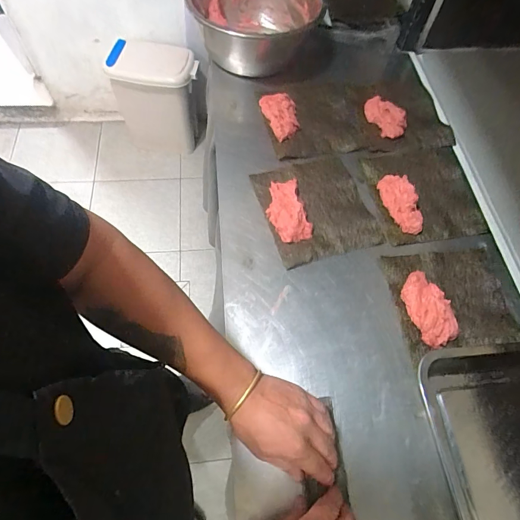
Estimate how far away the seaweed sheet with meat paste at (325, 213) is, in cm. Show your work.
Edges: (274, 243), (372, 215)
Physical size ≈ 17.9 cm
Size in pixels = √((372 − 274)² + (243 − 215)²) = 102 px
Focal length ≈ 350 px
Depth = focal length × physical size ÷ size in pixels = 350 × 17.9 ÷ 102 = 61.4 cm
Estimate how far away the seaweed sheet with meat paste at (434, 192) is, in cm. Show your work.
Edges: (360, 159), (486, 232)
Physical size ≈ 27.1 cm
Size in pixels = √((486 − 360)² + (232 − 159)²) = 146 px
Depth = focal length × physical size ÷ size in pixels = 350 × 27.1 ÷ 146 = 65.0 cm
